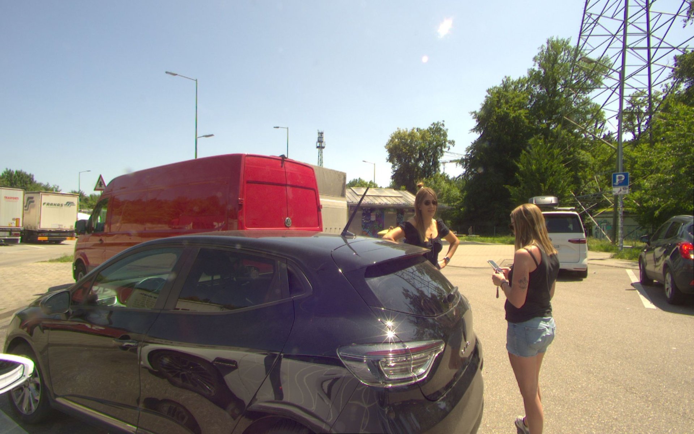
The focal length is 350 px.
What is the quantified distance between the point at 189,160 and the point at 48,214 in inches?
1182

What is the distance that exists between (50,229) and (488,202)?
52324 millimetres

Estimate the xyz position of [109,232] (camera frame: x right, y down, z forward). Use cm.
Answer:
(-478, 16, 714)

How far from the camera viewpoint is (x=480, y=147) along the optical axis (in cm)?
5081

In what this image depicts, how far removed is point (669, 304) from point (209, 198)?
335 inches

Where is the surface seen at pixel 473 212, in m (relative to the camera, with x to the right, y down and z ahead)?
(20.23, -1.71, 56.87)

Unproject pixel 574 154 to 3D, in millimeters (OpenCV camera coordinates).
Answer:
(31046, -9033, 48582)

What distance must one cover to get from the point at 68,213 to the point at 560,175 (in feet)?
139

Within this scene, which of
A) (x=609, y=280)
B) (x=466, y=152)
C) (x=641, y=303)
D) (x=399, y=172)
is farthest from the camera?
(x=399, y=172)

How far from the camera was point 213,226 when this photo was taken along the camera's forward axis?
5.12 m

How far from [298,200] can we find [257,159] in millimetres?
947

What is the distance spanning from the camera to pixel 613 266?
12.9 metres

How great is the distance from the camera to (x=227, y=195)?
199 inches

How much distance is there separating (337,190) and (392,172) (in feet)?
186

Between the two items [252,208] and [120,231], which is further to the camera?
[120,231]

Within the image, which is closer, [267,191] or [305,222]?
[267,191]

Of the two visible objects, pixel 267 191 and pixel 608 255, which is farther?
pixel 608 255

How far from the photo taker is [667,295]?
25.1 feet

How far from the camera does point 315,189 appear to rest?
617 cm

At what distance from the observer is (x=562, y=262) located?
2.20 metres

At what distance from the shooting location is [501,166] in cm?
5074

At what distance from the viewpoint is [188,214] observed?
553 cm

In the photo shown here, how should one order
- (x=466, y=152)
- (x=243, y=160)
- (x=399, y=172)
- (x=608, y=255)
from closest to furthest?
(x=243, y=160) → (x=608, y=255) → (x=466, y=152) → (x=399, y=172)
